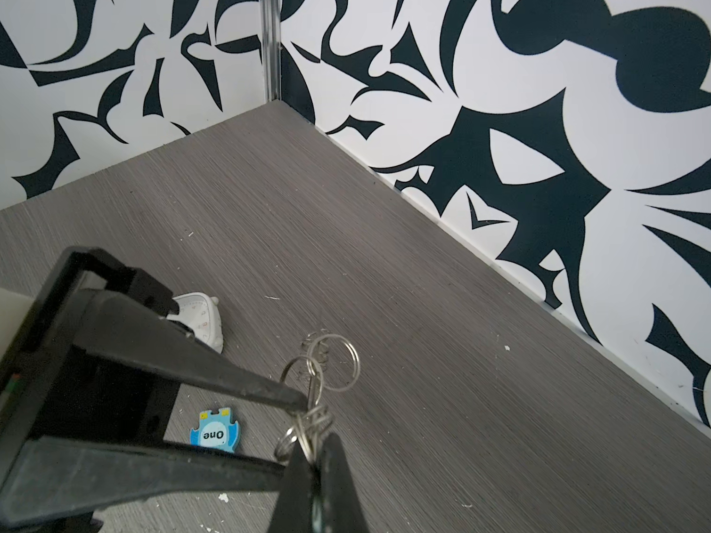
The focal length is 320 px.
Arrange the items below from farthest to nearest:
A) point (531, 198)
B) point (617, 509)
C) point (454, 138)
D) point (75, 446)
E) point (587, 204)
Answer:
1. point (454, 138)
2. point (531, 198)
3. point (587, 204)
4. point (617, 509)
5. point (75, 446)

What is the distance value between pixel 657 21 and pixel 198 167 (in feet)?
2.204

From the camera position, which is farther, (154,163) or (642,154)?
(154,163)

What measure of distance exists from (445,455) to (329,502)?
1.274ft

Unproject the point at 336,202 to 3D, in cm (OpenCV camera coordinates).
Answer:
(-4.2, -11.6, 61.5)

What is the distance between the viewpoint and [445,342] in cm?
48.6

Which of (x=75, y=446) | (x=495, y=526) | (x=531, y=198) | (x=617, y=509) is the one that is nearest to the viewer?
(x=75, y=446)

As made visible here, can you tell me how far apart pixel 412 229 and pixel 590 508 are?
0.424 m

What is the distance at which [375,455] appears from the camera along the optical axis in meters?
0.383

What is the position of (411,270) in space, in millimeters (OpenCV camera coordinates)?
(91, 7, 552)

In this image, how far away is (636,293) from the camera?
1.614 feet

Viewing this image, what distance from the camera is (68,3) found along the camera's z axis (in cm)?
45.3

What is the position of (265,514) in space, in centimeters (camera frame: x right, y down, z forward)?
(-9.8, 25.0, 32.7)

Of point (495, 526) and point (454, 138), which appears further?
point (454, 138)

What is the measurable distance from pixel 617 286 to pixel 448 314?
235 mm

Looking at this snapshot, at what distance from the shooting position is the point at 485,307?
53.5 centimetres

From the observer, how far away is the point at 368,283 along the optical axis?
522 millimetres

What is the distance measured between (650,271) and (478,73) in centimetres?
34.6

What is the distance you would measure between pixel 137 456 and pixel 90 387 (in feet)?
0.117

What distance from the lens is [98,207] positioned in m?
0.513

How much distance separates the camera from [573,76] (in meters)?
0.428

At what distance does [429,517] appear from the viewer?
0.359 meters

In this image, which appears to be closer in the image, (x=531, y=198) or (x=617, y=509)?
(x=617, y=509)
